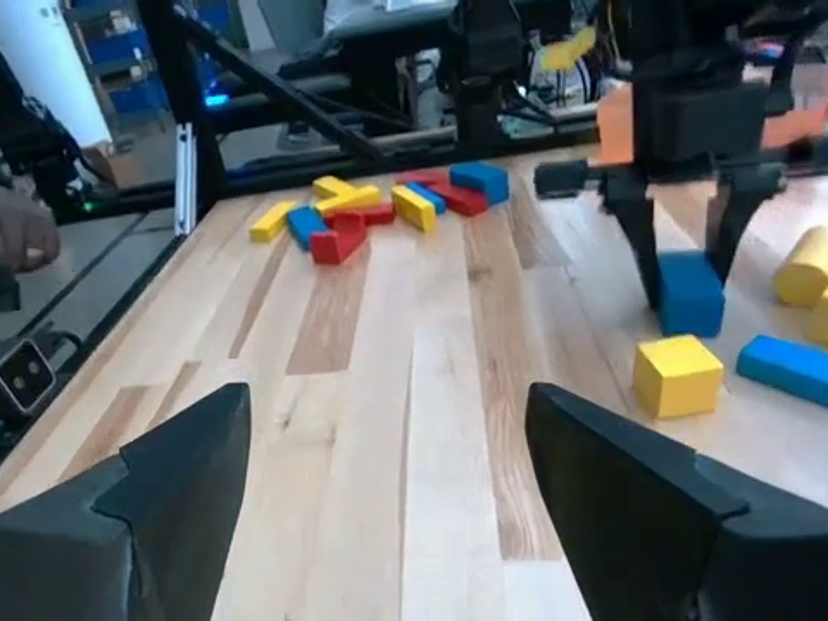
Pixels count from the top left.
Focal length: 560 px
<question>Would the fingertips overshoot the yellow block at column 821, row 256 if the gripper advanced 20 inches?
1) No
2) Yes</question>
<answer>2) Yes</answer>
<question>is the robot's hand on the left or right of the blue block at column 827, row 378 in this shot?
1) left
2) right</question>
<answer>1) left</answer>
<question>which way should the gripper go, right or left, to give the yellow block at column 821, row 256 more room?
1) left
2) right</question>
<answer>1) left</answer>
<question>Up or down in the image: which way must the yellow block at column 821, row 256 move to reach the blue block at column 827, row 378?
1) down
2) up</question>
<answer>1) down</answer>
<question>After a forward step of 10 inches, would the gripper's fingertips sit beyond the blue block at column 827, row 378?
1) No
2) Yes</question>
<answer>2) Yes</answer>
